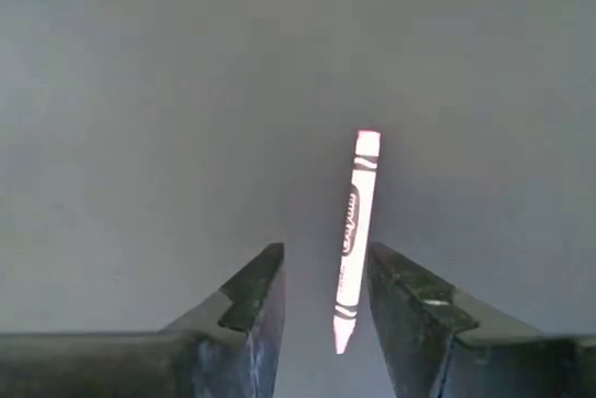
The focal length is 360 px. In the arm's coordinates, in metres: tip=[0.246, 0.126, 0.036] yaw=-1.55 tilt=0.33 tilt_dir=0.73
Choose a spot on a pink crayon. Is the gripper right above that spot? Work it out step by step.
Pink crayon: pixel (351, 237)
Spot straight below the gripper: (343, 234)
Gap right in the image ~ 0.003 m
Gap up in the image ~ 0.000 m
Image right, in the arm's axes = (cos(yaw), sin(yaw)) = (cos(-1.55), sin(-1.55)) = (0.021, -1.000)
Image up, in the arm's axes = (-sin(yaw), cos(yaw)) = (1.000, 0.021)
Move = gap right * image right + gap up * image up = 0.003 * (0.021, -1.000) + 0.000 * (1.000, 0.021) = (0.000, -0.003) m
Goal = tip + move = (0.246, 0.126) + (0.000, -0.003) = (0.246, 0.123) m
Distance to move = sqrt(0.000**2 + (-0.003)**2) = 0.003 m
Lined up (within 0.02 m)? 0.003 < 0.02, so yes
